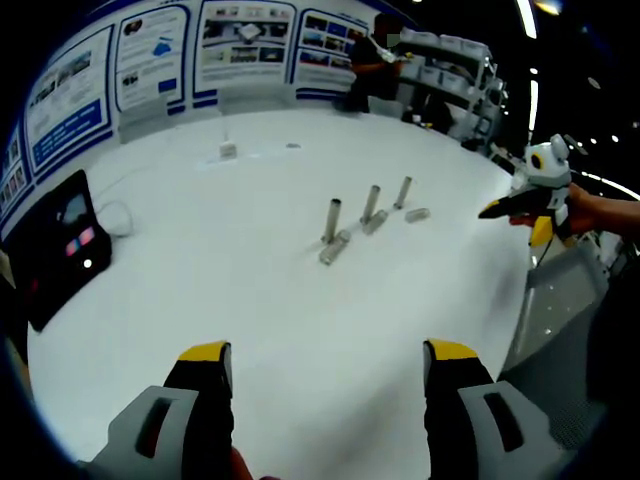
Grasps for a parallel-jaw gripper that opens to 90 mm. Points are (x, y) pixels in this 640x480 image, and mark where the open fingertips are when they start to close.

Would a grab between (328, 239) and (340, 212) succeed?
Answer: Yes

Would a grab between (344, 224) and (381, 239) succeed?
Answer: No

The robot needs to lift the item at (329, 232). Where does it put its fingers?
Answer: [[314, 215], [351, 229]]

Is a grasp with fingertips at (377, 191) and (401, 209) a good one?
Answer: No

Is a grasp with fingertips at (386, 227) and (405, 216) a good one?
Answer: No

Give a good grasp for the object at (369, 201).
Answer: [[354, 213], [399, 205]]

